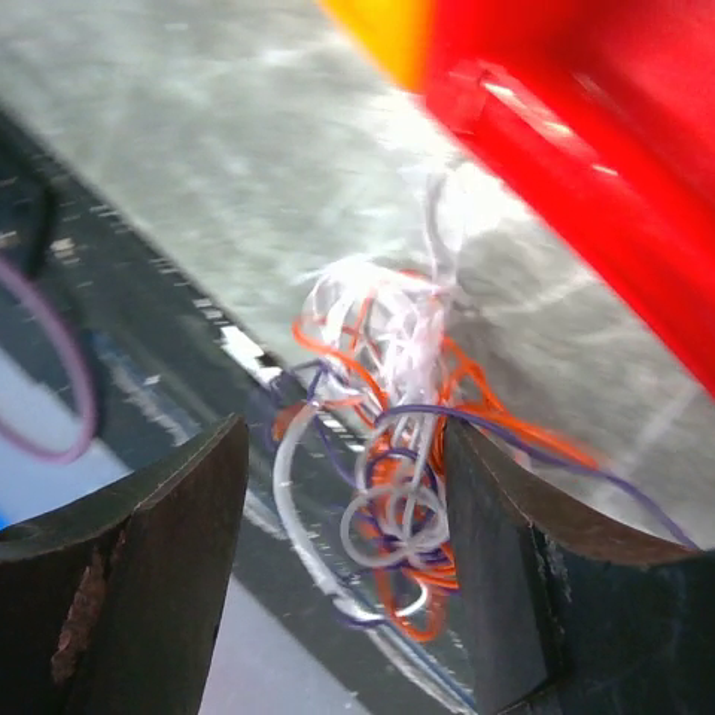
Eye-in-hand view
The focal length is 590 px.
Would you say the red bin located at (623, 194) is left or right of the gripper? right
How much further along its pointing direction must the tool tip go to reach the level of the red bin located at (623, 194), in cm? Leave out the unit. 1.6
